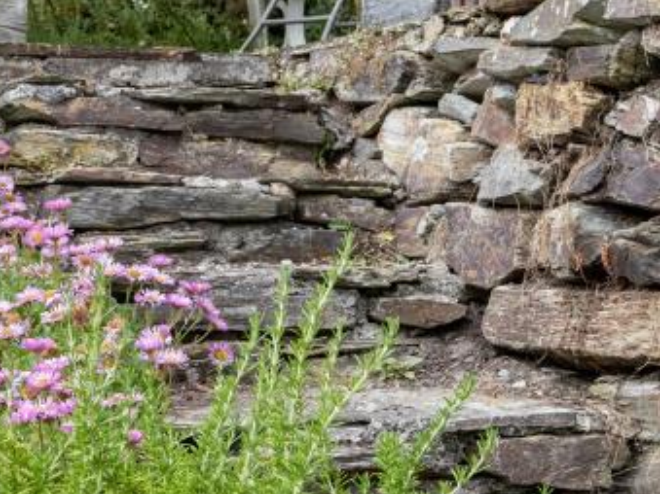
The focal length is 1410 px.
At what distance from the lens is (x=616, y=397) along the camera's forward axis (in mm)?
3104

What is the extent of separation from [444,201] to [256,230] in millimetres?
540

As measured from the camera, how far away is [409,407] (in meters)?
3.05

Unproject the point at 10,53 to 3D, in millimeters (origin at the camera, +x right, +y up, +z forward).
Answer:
(-1018, 618, 4478)

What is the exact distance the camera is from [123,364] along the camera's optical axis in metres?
2.47

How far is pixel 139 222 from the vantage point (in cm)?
381

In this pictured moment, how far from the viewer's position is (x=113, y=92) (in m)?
4.31

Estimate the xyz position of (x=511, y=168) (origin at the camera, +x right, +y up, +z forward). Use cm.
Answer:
(46, 20, 355)

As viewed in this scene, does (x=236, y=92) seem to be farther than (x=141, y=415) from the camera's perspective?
Yes

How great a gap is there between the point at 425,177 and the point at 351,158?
0.56m

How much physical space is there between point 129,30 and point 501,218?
15.2ft

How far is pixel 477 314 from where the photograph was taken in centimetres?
365

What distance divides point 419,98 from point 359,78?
0.43 m

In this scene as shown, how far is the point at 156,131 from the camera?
4.32 metres

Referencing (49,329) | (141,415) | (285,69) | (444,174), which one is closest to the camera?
(141,415)

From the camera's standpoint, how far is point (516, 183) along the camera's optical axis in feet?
11.5

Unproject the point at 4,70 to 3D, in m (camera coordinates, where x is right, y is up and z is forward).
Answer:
(-1.02, 0.56, 4.43)

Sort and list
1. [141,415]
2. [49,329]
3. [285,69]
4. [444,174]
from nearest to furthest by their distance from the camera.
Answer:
[141,415] → [49,329] → [444,174] → [285,69]

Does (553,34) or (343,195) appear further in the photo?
(343,195)

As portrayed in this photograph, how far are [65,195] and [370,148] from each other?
43.4 inches

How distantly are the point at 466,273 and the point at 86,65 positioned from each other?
1.57 m

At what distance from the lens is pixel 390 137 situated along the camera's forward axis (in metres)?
4.35

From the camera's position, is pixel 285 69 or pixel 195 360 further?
pixel 285 69
